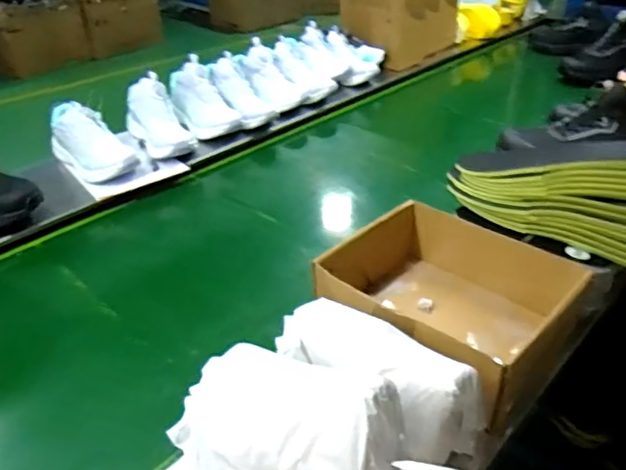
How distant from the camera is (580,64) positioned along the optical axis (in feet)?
4.825

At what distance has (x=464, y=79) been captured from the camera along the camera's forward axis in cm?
176.0

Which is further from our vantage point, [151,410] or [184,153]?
[184,153]

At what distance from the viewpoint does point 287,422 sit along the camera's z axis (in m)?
0.433

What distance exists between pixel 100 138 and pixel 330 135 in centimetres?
53.0

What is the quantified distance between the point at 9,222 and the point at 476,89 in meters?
1.419

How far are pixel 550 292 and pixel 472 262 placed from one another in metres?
0.108

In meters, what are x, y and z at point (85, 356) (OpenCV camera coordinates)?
(-0.304, 0.163, 0.728)

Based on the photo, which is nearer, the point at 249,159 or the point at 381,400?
the point at 381,400

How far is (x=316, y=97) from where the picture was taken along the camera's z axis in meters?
1.305

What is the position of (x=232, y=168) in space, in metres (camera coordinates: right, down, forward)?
(-0.179, -0.148, 1.208)

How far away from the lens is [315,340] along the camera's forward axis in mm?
575

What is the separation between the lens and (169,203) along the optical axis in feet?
3.709

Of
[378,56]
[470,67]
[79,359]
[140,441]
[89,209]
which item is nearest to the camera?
[140,441]

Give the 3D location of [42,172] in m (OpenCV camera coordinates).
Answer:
(-0.551, -0.128, 1.111)

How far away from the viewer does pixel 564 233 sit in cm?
69.9

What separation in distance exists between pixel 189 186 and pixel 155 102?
7.22 inches

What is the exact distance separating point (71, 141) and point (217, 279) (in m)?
0.461

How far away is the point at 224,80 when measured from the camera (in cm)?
123.0

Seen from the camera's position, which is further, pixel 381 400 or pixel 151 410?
pixel 151 410

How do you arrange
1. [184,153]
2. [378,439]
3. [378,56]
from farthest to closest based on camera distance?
[378,56] > [184,153] > [378,439]

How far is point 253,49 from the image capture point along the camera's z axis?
1293mm

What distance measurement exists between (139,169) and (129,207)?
77 millimetres
